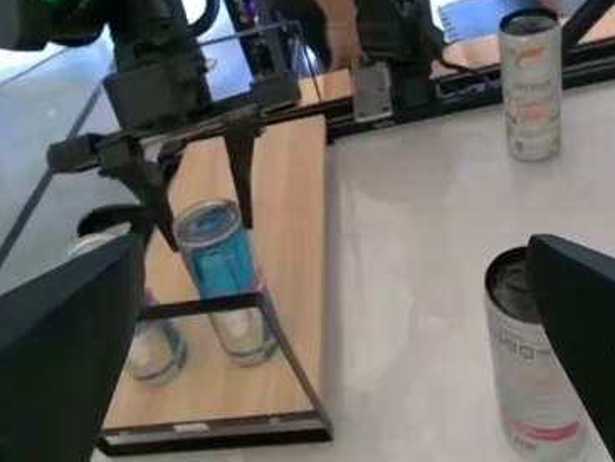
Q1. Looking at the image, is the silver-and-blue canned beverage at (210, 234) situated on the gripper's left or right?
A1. left

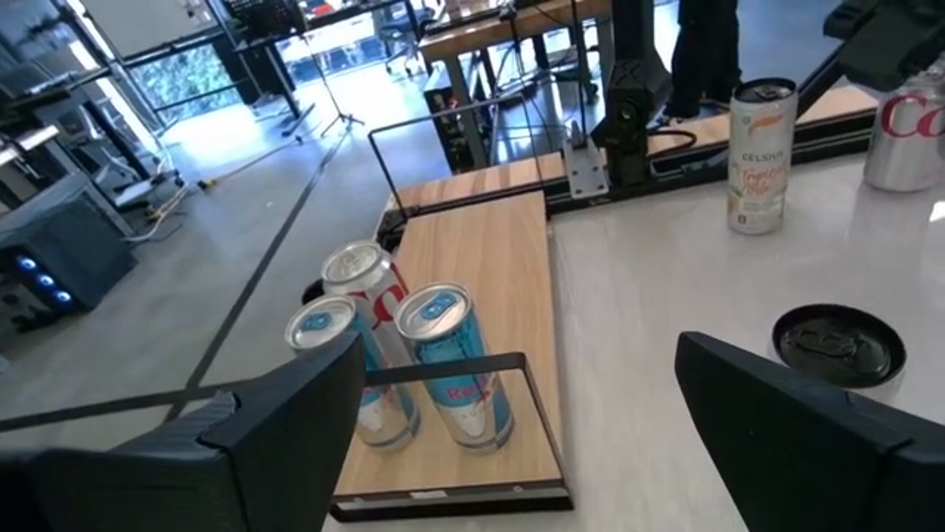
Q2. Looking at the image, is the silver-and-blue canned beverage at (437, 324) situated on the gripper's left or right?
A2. left

